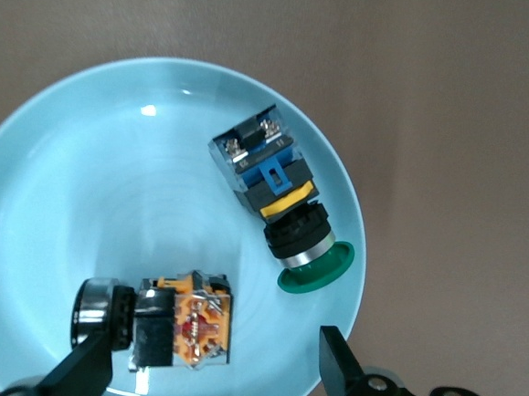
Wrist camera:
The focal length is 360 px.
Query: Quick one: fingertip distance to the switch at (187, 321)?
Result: That's about 18 mm.
